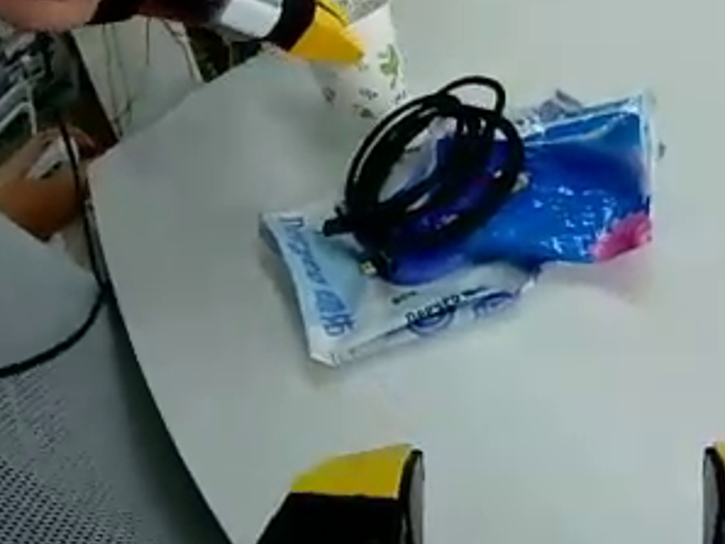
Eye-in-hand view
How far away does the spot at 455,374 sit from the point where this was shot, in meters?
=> roughly 0.224 m
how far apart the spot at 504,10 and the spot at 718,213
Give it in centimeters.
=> roughly 35.6 cm
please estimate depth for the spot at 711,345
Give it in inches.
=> roughly 7.3 in
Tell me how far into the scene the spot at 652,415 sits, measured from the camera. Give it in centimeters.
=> roughly 17.8 cm
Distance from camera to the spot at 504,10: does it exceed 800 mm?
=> nope
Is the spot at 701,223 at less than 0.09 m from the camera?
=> nope
